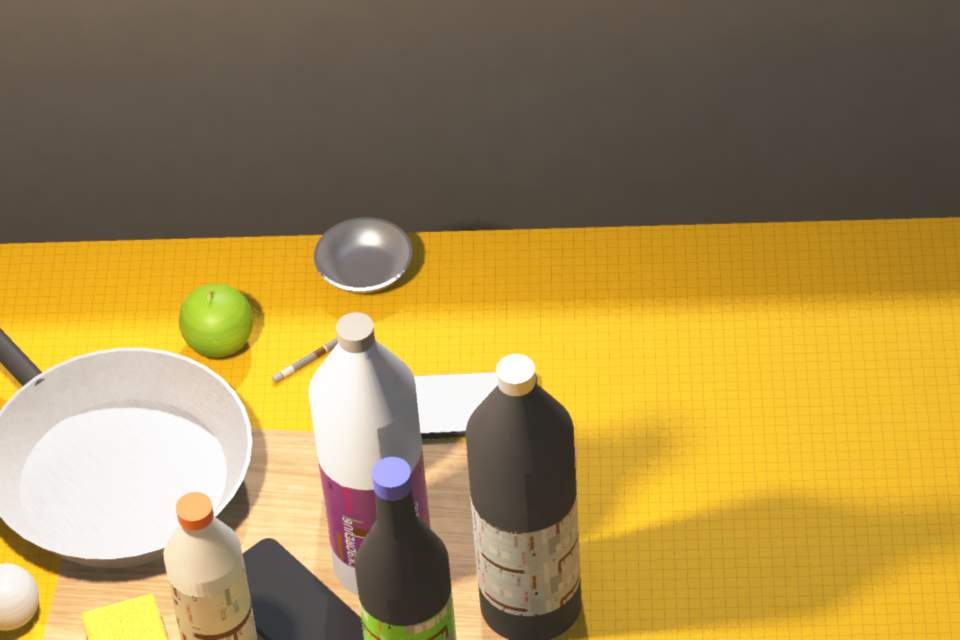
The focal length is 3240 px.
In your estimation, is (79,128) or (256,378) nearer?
(256,378)

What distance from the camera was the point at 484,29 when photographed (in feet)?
10.459

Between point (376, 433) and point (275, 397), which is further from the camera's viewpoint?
point (275, 397)

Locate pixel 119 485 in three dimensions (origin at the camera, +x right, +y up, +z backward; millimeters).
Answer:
(-322, -148, -2901)

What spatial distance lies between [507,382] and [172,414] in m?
0.499

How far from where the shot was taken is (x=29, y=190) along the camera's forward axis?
336.7cm

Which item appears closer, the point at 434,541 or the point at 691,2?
the point at 434,541

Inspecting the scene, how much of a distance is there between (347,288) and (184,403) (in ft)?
0.624

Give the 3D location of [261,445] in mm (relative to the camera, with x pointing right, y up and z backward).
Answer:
(-197, -113, -2928)

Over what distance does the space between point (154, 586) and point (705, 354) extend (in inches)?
21.61

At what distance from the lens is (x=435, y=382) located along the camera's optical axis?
9.698ft

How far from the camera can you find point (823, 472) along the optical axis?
2875 mm

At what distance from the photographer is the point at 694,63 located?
3.220m

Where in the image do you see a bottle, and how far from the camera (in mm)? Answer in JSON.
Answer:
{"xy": [402, 566], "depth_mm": 2564}

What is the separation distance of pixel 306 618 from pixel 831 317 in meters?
0.577

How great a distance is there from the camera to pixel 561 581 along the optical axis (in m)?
2.720

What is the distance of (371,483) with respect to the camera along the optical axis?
2685mm

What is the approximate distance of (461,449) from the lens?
114.70 inches
